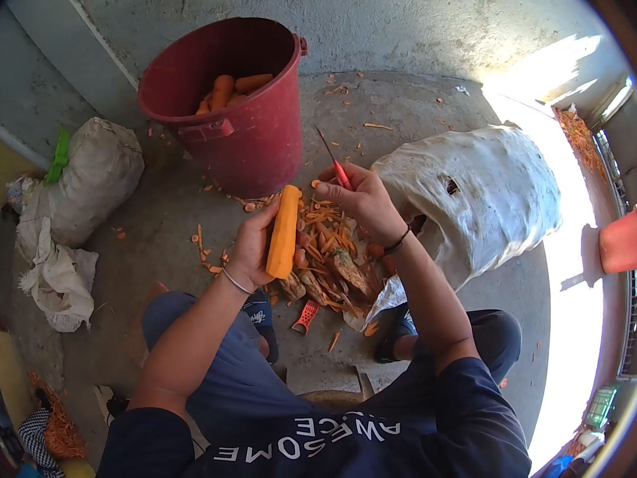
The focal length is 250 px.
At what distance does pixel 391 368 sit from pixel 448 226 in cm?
52.9

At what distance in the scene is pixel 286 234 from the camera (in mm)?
330

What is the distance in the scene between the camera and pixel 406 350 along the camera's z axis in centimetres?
63.2

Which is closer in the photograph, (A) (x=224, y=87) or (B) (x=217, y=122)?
(B) (x=217, y=122)

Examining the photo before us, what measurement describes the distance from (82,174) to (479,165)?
4.353 feet

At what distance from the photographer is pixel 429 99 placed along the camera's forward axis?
1012 mm

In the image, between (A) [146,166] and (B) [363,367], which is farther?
(A) [146,166]

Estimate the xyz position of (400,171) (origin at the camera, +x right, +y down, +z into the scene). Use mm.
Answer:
(239, -192, 662)

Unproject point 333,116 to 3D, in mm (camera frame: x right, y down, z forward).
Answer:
(76, -534, 973)

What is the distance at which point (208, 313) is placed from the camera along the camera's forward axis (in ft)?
0.974

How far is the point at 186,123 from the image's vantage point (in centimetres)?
36.6

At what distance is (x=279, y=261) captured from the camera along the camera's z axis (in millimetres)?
318

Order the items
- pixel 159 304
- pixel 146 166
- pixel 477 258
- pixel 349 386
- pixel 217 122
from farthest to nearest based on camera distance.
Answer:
pixel 146 166
pixel 349 386
pixel 477 258
pixel 217 122
pixel 159 304

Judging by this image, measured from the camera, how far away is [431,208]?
0.600 m

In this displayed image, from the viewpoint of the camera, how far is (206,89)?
711mm

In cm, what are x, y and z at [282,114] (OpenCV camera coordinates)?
(-7.6, -28.8, 51.0)

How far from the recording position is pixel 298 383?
73.6 cm

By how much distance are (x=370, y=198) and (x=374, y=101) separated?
3.042 feet

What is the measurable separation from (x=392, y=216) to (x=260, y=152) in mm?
397

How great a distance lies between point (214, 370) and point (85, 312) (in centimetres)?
78.8

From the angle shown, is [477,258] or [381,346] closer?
[477,258]

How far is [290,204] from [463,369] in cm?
34.1

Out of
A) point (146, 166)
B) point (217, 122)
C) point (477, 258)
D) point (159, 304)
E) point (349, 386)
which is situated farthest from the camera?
point (146, 166)
